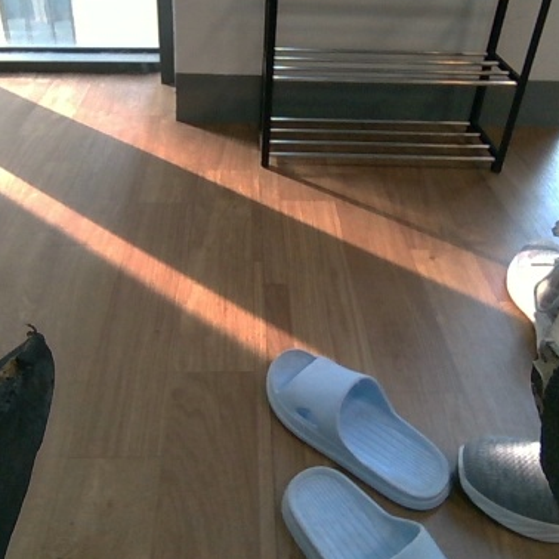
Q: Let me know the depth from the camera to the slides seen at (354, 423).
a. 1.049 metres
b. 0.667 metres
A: b
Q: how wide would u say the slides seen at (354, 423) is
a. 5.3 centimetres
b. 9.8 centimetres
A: b
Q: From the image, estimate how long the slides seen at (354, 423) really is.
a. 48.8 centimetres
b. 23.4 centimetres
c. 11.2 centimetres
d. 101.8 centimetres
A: b
